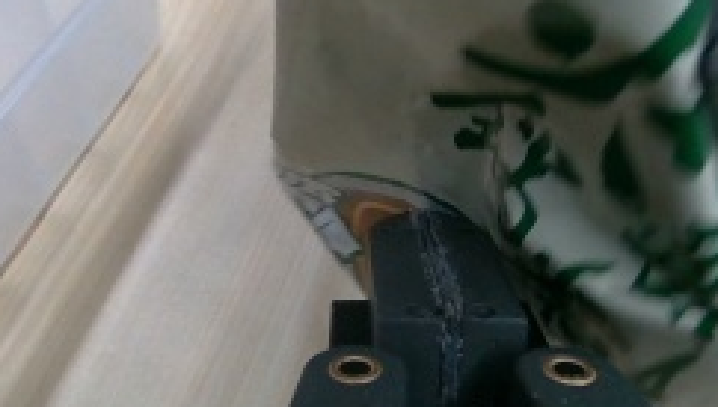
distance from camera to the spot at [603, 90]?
Roughly 73 mm.
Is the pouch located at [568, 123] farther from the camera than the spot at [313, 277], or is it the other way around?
That's the spot at [313, 277].
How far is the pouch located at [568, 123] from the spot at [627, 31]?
I'd say 13 mm.
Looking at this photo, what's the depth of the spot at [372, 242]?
Somewhere near 97 mm.
